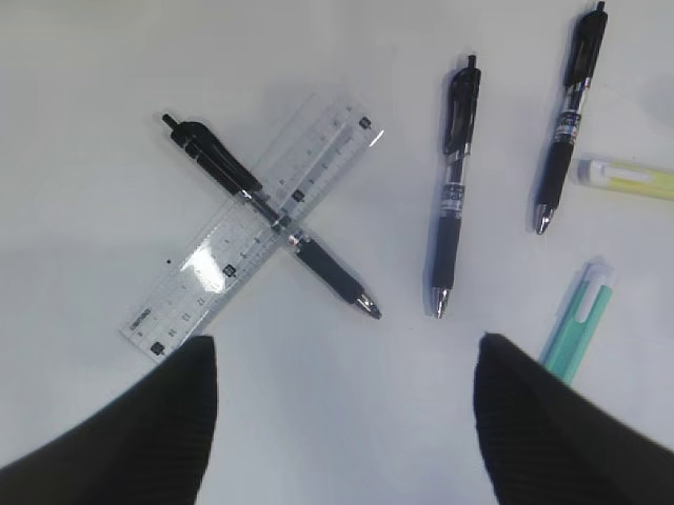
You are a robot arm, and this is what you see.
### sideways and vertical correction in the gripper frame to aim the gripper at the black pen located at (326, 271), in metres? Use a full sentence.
The alignment correction needed for the black pen located at (326, 271) in the gripper's frame is 0.009 metres left and 0.039 metres down.

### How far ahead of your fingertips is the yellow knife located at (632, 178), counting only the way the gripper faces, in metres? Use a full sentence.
For the fingertips to be even with the yellow knife located at (632, 178), the arm must advance 0.191 metres.

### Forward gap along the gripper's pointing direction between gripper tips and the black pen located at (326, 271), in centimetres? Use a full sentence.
In the gripper's forward direction, the gap from the tips to the black pen located at (326, 271) measures 13.7 centimetres.

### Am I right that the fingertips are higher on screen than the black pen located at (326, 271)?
No.

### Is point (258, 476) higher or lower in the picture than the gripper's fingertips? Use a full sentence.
Point (258, 476) is lower in the picture.

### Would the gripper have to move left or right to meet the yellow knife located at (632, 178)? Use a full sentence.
The side of the gripper that the yellow knife located at (632, 178) is on is the right.

